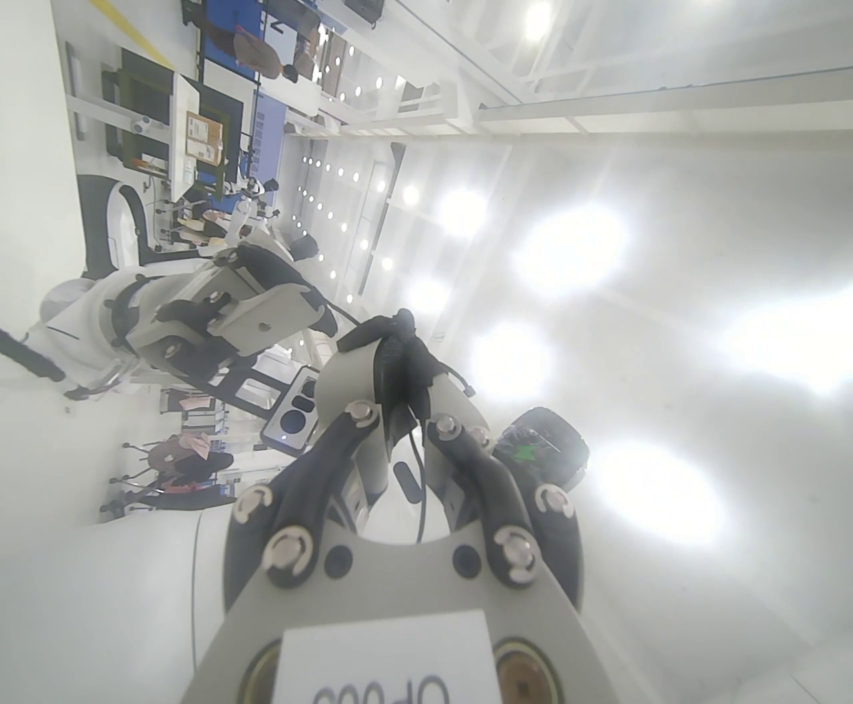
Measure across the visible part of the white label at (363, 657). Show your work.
Real size ~ 3.5 cm
Edge pixels: (278, 657), (493, 657)
Apparent size = 493 - 278 = 215 px
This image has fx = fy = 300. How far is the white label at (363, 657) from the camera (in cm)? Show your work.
Distance from the camera = focal length * real size / apparent size = 300 * 3.5 / 215 = 4.9 cm
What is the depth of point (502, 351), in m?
2.978
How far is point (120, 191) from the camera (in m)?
1.103
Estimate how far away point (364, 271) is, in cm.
585.7
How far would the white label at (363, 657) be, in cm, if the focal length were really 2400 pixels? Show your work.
Distance from the camera = focal length * real size / apparent size = 2400 * 3.5 / 215 = 39.1 cm
